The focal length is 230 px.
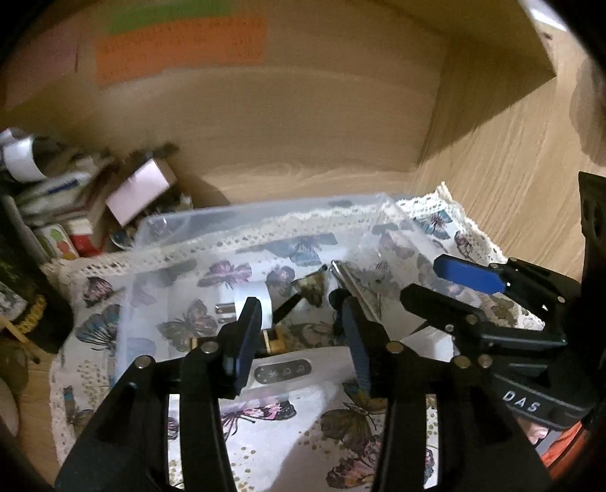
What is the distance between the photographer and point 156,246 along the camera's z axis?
0.20 m

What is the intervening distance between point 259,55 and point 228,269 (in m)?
0.25

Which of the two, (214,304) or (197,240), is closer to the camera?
(214,304)

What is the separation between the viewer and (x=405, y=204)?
0.36 m

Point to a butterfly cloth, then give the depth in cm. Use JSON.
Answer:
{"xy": [265, 420], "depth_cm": 13.4}

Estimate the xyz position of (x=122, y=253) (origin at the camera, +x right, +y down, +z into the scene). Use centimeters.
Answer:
(-18.1, 0.8, 18.3)

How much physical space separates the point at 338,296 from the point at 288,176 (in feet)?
0.66

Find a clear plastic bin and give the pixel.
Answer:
[265,212]

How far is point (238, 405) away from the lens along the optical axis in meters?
0.13

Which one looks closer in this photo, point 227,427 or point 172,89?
point 227,427

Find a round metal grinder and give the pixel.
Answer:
(338, 299)

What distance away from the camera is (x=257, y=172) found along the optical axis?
0.31 m

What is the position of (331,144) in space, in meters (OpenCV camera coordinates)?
(0.043, -0.150, 0.324)

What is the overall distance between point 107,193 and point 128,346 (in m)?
0.17

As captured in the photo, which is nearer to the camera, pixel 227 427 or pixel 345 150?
pixel 227 427

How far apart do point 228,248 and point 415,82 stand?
1.270 feet

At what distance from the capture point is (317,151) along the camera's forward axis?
324 mm

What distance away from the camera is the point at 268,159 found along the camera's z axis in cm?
30.3

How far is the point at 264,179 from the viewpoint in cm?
32.2

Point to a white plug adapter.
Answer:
[265,304]

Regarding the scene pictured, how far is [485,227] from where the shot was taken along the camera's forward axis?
0.966 ft
